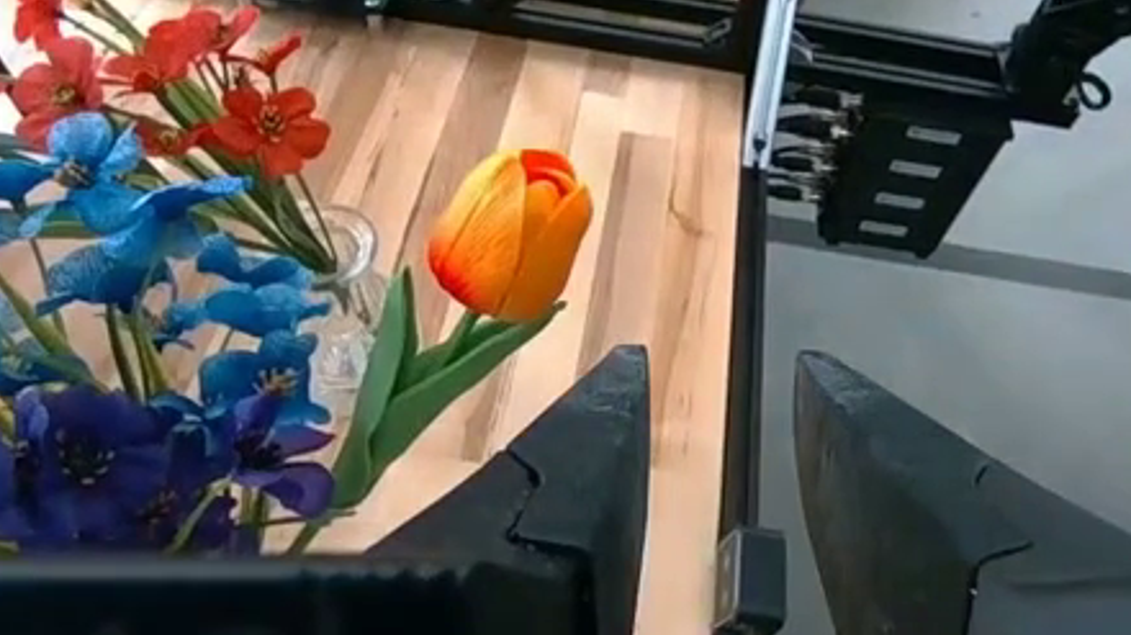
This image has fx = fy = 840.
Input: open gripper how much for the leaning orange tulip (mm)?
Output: 32
